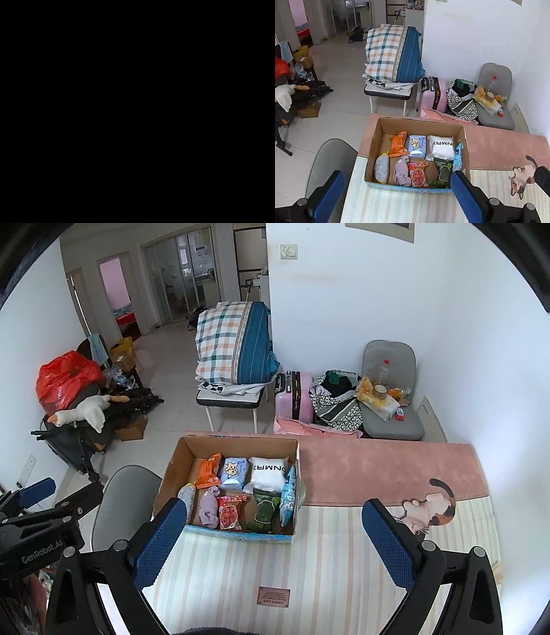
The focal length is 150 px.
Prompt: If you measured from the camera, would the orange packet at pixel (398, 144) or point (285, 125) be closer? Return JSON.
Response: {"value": "orange packet at pixel (398, 144)"}

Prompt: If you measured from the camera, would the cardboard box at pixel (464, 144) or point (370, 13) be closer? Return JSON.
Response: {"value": "cardboard box at pixel (464, 144)"}

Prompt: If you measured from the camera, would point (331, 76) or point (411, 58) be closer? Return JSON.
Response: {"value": "point (411, 58)"}

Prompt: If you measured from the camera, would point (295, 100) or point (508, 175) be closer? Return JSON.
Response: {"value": "point (508, 175)"}

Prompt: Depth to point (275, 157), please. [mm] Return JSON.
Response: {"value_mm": 1048}

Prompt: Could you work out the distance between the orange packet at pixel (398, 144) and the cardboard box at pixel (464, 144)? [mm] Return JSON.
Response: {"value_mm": 246}

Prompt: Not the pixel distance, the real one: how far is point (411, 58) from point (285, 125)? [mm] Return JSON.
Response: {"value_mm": 1711}

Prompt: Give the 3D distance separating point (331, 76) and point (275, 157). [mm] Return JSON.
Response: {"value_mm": 1534}

